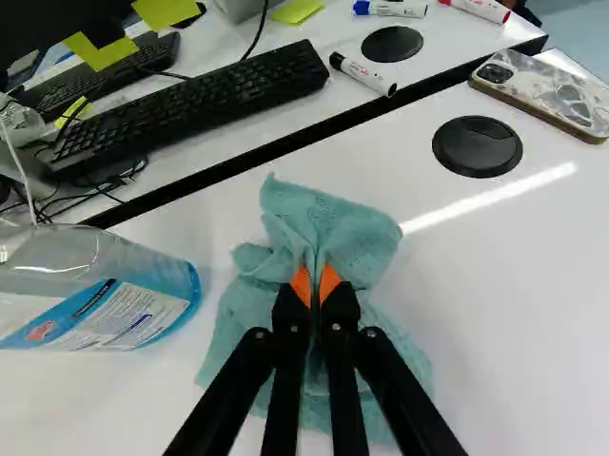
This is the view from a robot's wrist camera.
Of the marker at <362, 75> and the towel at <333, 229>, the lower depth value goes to the towel.
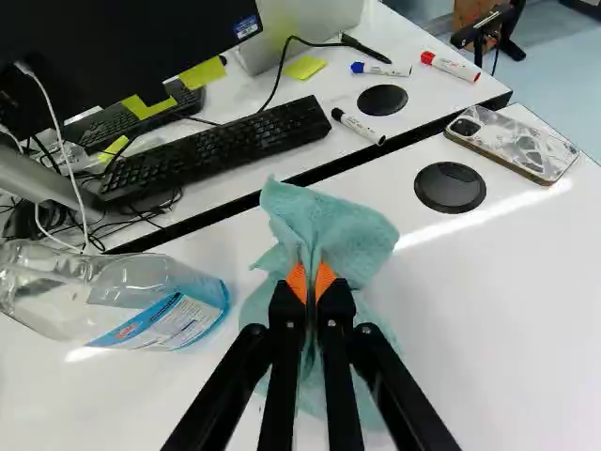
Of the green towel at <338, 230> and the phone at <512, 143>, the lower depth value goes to the green towel.
